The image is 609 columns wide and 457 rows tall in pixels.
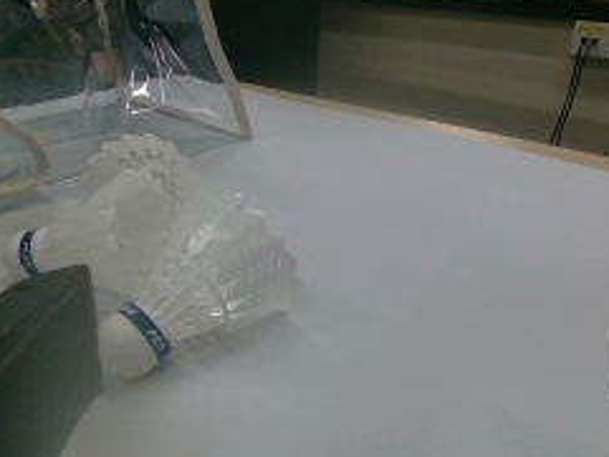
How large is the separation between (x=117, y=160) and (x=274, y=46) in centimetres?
104.8

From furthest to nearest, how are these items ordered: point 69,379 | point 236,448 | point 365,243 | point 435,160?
point 435,160 → point 365,243 → point 236,448 → point 69,379

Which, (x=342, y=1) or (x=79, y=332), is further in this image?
(x=342, y=1)

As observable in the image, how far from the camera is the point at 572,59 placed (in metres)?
1.40

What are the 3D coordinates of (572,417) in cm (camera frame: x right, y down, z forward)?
(9.4, 6.7, 18.9)

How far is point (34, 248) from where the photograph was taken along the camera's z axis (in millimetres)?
257

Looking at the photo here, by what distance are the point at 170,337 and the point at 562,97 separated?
149.1 cm

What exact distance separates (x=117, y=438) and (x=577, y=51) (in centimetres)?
150.6

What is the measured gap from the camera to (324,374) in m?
0.21

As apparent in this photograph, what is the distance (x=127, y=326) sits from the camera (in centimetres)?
20.0

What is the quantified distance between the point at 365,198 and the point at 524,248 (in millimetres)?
109

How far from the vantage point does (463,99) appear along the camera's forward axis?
1.63 m

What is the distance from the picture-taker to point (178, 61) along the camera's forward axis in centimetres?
45.5

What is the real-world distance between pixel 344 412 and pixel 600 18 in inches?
57.18

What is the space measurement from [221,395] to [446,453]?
0.08 metres

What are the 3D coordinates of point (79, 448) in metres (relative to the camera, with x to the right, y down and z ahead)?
(-0.074, 0.073, 0.179)

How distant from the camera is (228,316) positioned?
22.4 cm

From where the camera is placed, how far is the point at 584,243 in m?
0.31

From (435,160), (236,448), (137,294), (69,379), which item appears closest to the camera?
(69,379)

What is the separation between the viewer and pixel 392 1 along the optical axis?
65.66 inches

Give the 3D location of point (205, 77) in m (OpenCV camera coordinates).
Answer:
(-0.080, -0.124, 0.454)

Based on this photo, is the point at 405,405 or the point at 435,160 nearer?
the point at 405,405
